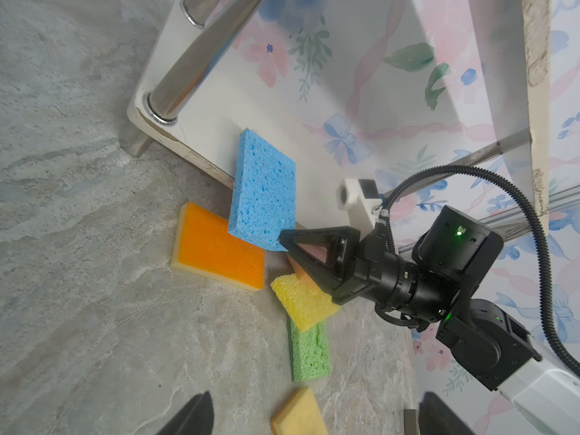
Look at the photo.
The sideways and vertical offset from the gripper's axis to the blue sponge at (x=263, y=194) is 0.052m left and 0.007m up.
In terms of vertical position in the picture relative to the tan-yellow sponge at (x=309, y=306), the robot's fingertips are further down.
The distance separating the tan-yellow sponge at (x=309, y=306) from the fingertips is 0.294m.
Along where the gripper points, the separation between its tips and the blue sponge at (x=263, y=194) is 0.225m.
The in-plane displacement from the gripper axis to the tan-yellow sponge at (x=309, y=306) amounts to 0.004m left and 0.151m down.
